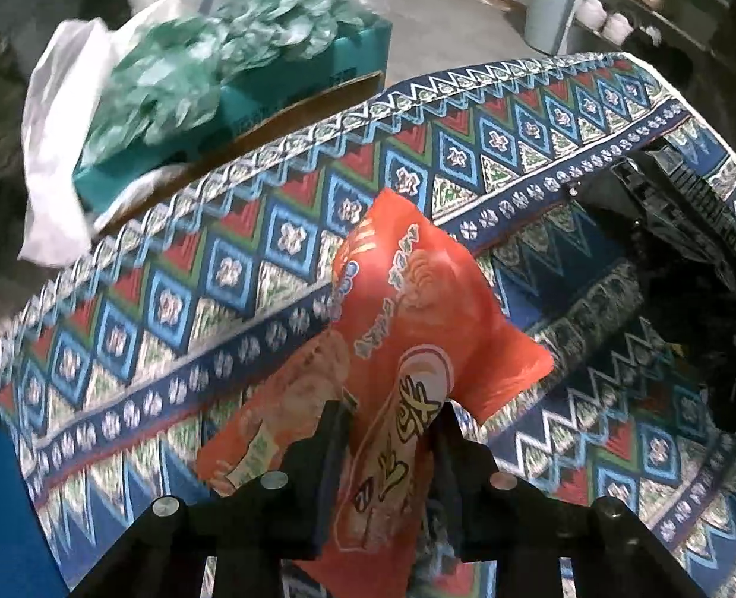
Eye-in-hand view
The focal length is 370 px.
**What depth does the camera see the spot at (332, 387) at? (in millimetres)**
About 116 mm.

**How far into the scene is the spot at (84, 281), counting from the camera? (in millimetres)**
About 163 mm.

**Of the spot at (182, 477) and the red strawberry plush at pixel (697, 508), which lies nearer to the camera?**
Not in the image.

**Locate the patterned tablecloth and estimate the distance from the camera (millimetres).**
(245, 250), 180 mm

